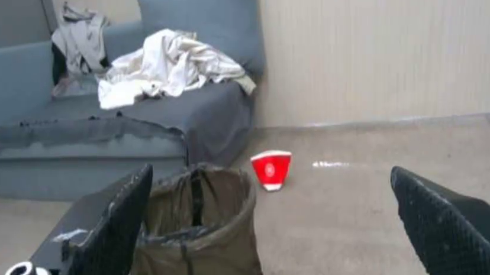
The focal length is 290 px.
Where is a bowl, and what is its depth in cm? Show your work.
Location: (272, 170)
Edge pixels: (254, 171), (289, 171)
Apparent size = 289 − 254 = 35 px
Real size ≈ 13.2 cm
Depth = focal length × real size / apparent size = 290 × 13.2 / 35 = 109.4 cm
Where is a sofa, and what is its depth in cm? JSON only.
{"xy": [74, 125], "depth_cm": 115.1}
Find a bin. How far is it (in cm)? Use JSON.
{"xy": [201, 260], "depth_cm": 45.8}
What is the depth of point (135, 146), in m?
1.060
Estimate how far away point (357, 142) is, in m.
1.323
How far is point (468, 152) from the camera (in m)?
1.072
